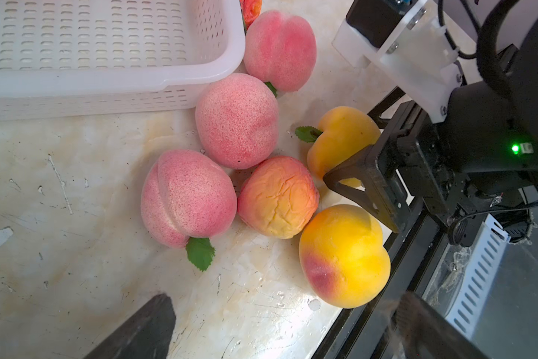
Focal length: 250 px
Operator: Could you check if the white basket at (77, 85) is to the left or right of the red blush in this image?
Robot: Left.
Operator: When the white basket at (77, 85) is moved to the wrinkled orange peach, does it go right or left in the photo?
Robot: Right.
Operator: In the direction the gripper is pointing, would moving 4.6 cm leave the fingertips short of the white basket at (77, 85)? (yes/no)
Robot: Yes.
